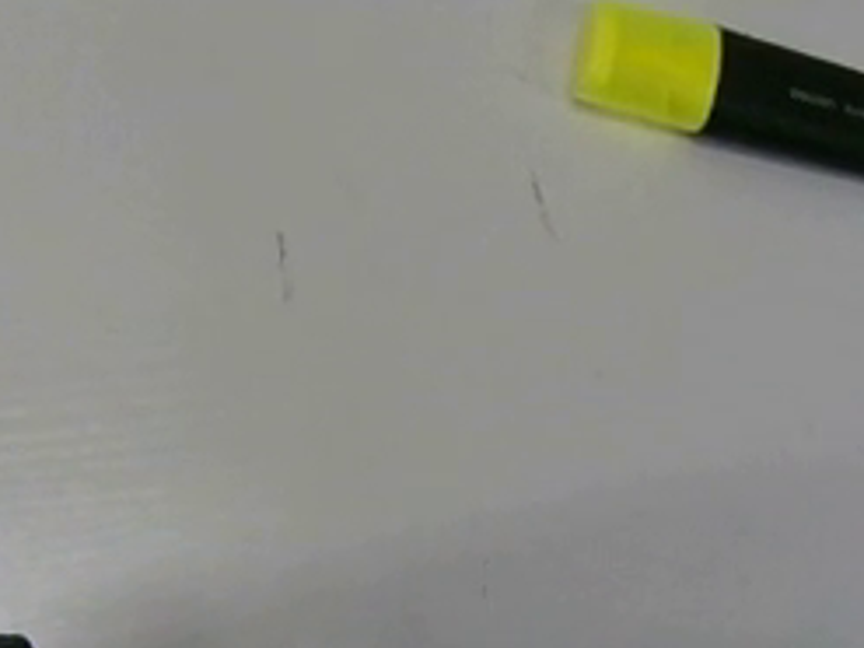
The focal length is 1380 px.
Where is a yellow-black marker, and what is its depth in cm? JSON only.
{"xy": [655, 68], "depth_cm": 32.7}
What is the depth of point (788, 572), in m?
0.334
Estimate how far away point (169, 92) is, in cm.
31.5
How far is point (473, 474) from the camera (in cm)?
32.0
